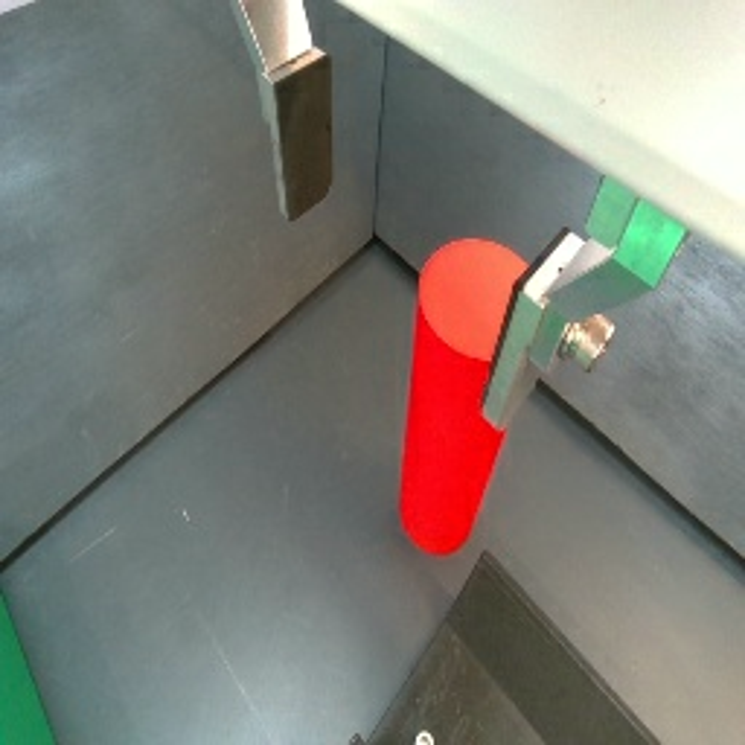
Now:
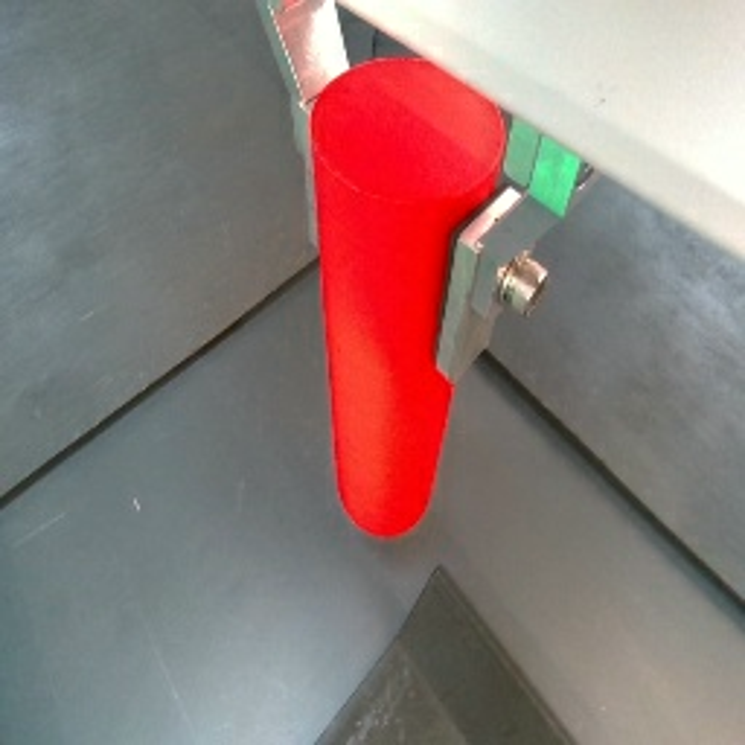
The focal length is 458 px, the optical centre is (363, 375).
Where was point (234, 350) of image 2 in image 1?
[265, 361]
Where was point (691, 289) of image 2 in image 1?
[694, 287]
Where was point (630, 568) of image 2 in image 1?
[648, 542]
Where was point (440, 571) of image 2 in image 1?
[486, 556]
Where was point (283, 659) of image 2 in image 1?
[341, 649]
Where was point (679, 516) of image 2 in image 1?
[690, 492]
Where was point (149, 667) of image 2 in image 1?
[214, 667]
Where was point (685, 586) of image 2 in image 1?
[697, 554]
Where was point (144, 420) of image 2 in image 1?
[184, 433]
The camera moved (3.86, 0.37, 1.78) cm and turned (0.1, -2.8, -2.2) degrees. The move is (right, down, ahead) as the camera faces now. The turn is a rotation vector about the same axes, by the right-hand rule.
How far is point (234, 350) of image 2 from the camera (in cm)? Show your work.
In image 1: (265, 361)
Lens distortion: small
Corrected for the turn = (265, 361) rotated by (-0.1, 2.8, 2.2) degrees = (289, 359)
Shift in x = 289 − 234 = 55 px
Pixels from centre = 289 − 363 = -74 px
Depth = (focal length × move right − pixels from centre × move ahead) ÷ shift = (458 × 3.86 − (-74) × 1.78) ÷ 55 = (1767.88 − (-131.72)) ÷ 55 = 1899.6 ÷ 55 = 34.5 cm
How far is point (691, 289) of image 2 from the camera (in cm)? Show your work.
In image 1: (694, 287)
Lens distortion: small, but non-square pixels can throw off triangulation
Depth by eye ≈ 25.9 cm
